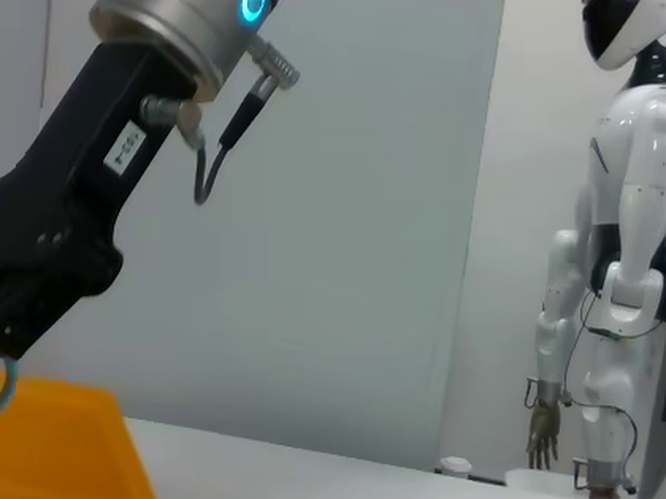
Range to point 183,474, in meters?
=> Around 0.748 m
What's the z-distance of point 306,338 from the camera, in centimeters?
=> Around 89.4 cm
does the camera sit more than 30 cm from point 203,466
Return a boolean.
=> True
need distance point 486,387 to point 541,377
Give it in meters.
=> Around 0.298 m
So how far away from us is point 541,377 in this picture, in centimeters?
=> Around 257.9 cm
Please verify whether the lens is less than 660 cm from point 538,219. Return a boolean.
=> True
